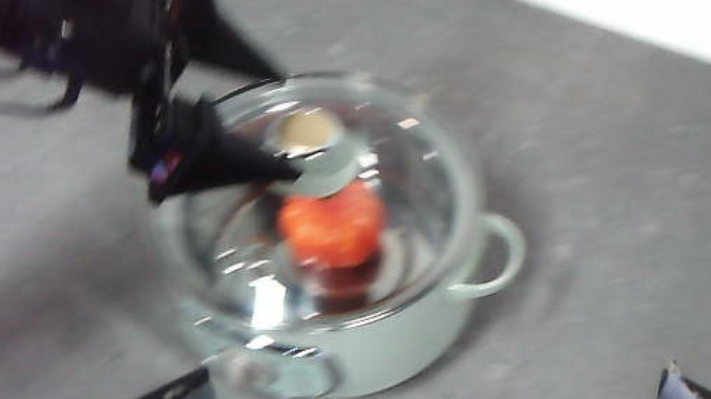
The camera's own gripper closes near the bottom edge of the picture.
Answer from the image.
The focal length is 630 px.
Q: what sideways move puts the gripper in line with the pot at (284, 332)?
A: 9.8 cm to the left
Q: How far ahead of your fingertips is the pot at (284, 332), counting only the way the gripper faces?
A: about 24.6 cm
